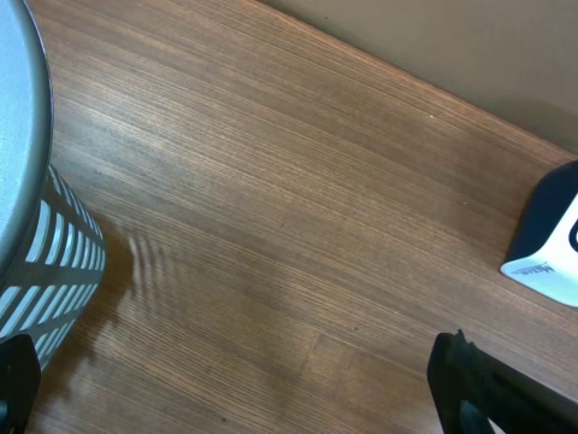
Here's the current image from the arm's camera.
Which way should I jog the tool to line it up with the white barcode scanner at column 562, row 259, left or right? right
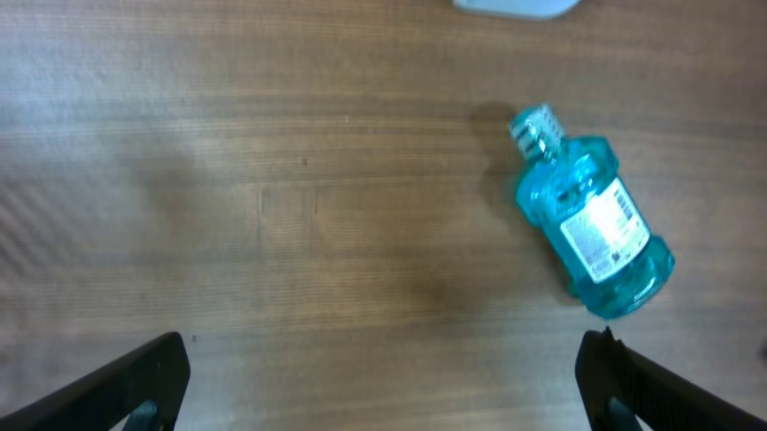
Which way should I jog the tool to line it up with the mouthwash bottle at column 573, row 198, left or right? right
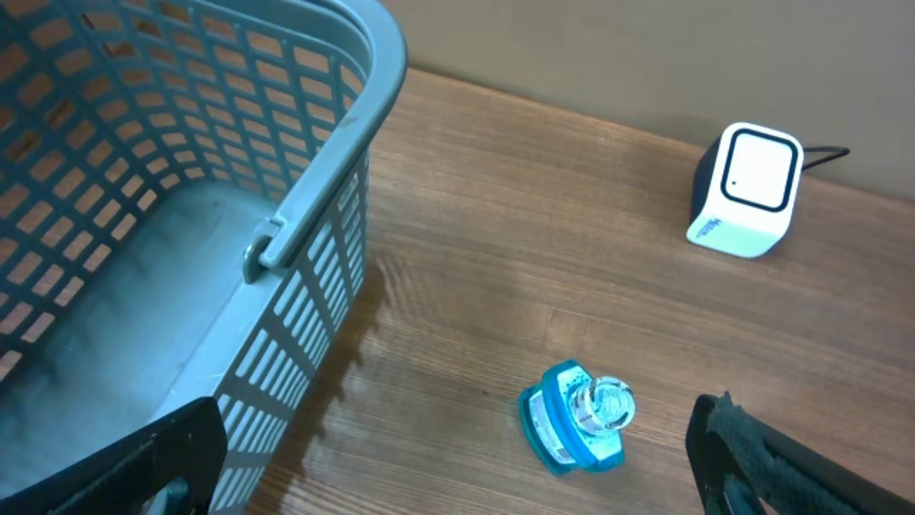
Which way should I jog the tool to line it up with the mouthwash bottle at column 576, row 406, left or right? right
